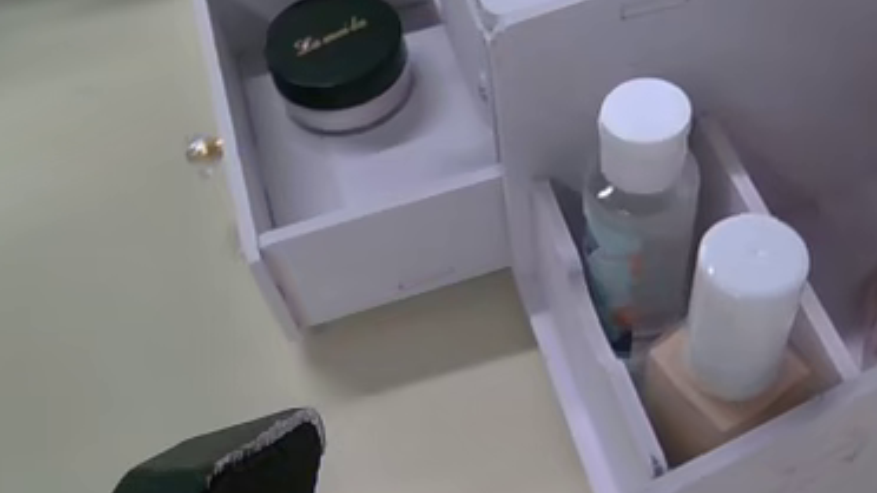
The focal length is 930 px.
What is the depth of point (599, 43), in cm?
26.7
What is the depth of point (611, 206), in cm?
26.6
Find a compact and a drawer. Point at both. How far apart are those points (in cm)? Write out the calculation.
Compact: pixel (333, 50), depth ≈ 36.4 cm
Drawer: pixel (354, 222), depth ≈ 31.0 cm
Difference in the image plane ≈ 7.9 cm
Depth difference = 36.4 - 31.0 = 5.4 cm
Total distance = sqrt(difference in the image plane^2 + depth difference^2) = sqrt(7.9^2 + 5.4^2) = 9.6 cm
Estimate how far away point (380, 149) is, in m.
0.38
